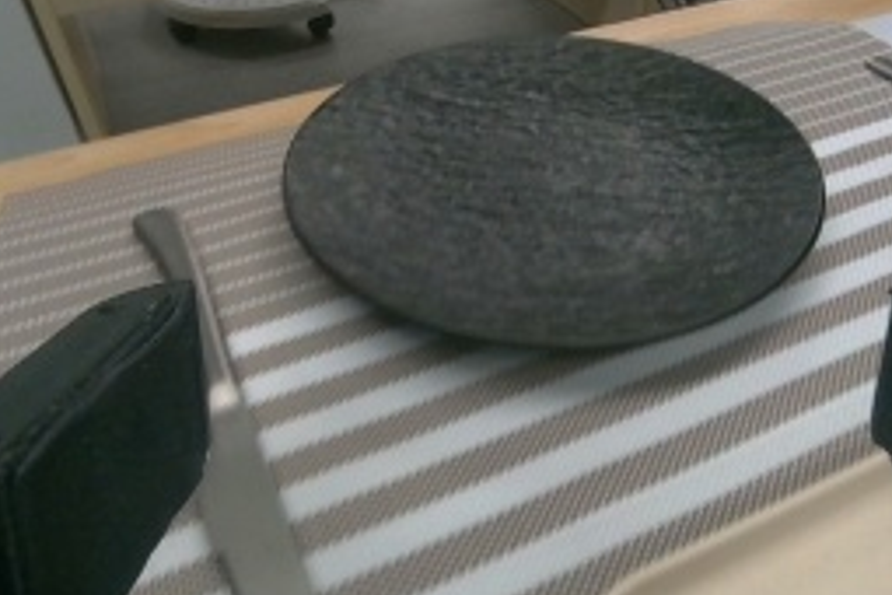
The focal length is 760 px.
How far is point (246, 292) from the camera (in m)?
0.277
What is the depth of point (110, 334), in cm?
7.9
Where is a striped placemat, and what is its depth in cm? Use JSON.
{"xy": [501, 474], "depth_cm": 21.7}
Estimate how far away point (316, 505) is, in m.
0.210
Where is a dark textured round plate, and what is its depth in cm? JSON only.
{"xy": [554, 190], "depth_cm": 30.7}
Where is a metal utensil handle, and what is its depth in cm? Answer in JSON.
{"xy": [162, 232], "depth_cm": 29.7}
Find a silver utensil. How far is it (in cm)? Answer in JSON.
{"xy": [239, 502], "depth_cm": 20.9}
